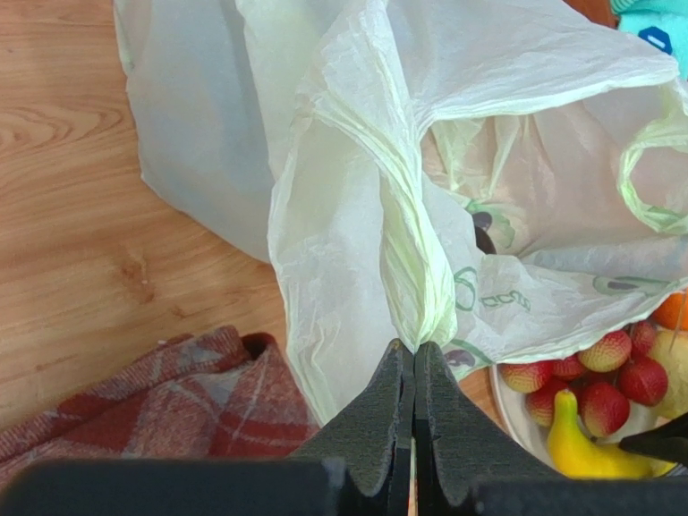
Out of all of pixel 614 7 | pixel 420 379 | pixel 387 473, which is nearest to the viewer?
pixel 387 473

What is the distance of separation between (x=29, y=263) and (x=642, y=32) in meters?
0.55

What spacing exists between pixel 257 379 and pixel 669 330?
36.1 centimetres

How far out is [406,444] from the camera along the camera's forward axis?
0.09 m

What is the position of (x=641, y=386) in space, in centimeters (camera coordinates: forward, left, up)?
(39.9, -21.9, -9.5)

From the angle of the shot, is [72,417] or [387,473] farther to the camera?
[72,417]

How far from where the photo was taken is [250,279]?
38.6cm

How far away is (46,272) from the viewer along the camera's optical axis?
34.1 cm

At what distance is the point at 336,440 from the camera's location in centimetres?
8.6

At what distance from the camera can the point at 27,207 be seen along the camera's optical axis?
1.128ft

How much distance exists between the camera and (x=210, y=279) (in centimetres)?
37.6

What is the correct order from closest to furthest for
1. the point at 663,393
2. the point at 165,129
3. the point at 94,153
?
the point at 165,129
the point at 94,153
the point at 663,393

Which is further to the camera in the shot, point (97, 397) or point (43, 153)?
point (43, 153)

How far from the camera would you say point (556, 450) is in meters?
0.42

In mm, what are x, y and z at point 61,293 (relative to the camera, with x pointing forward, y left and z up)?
(341, 155, -20)

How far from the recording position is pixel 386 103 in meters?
0.15

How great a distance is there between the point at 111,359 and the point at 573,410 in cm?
31.4

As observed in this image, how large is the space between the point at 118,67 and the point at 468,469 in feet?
1.21

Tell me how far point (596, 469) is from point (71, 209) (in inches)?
15.63

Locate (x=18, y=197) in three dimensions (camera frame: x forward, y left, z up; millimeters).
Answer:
(343, 177, 33)

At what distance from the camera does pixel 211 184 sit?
338 mm

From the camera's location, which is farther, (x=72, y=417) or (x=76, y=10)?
(x=76, y=10)

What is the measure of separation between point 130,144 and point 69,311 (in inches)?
4.18
